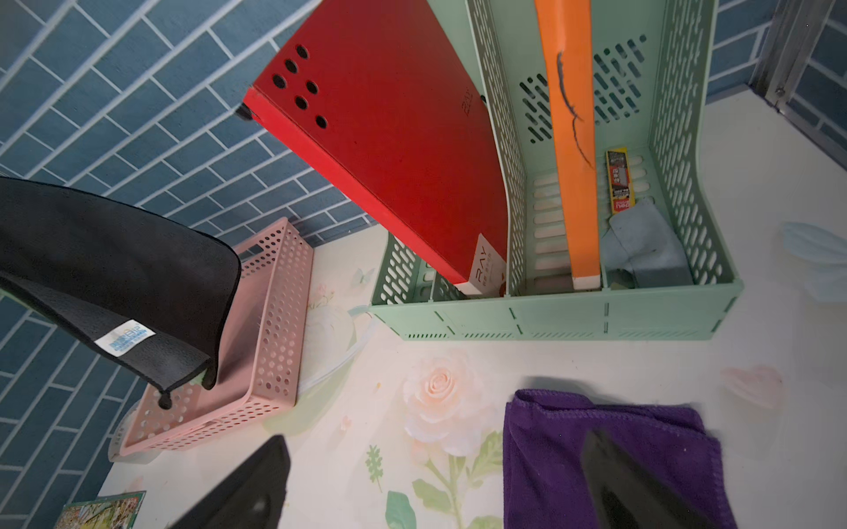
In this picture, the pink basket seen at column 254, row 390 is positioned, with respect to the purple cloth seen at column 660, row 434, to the left.
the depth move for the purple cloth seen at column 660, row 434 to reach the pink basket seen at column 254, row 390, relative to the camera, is farther
